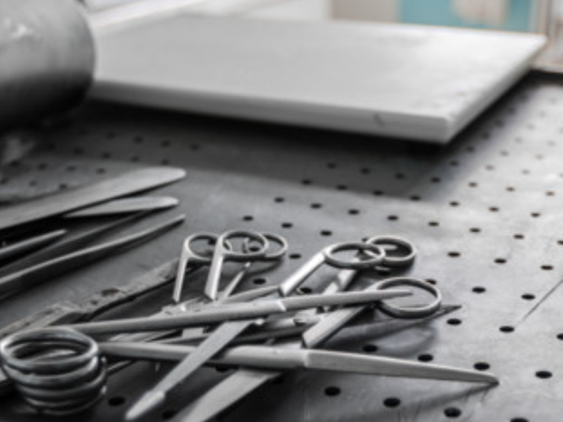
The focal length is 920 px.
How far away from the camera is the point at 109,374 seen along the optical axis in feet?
1.94

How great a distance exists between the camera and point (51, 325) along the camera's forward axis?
0.63 m

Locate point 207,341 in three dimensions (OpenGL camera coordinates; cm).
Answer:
(-5, -8, -57)

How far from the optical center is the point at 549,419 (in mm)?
525

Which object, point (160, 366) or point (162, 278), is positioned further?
point (162, 278)

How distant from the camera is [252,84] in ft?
3.57

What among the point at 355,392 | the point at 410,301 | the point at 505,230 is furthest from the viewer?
the point at 505,230

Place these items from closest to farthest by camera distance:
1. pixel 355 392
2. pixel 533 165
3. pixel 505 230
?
pixel 355 392
pixel 505 230
pixel 533 165

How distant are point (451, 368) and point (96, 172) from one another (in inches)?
20.4

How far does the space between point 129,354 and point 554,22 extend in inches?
193

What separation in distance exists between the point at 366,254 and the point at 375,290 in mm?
91

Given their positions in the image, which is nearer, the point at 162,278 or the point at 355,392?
the point at 355,392

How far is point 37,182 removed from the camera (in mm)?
949

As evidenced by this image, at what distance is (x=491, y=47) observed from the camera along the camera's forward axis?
1.25 metres

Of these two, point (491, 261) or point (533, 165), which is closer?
point (491, 261)

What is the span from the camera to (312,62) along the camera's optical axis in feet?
3.88

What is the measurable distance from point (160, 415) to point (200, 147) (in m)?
0.52

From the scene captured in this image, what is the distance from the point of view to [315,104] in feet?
3.31

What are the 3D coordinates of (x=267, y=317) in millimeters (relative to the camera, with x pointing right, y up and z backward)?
(-9, -70, -600)

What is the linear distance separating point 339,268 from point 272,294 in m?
0.07

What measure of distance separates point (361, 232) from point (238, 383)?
0.98 feet

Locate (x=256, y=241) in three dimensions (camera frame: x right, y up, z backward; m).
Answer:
(-0.02, -0.03, -0.76)

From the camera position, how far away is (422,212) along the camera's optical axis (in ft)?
2.78
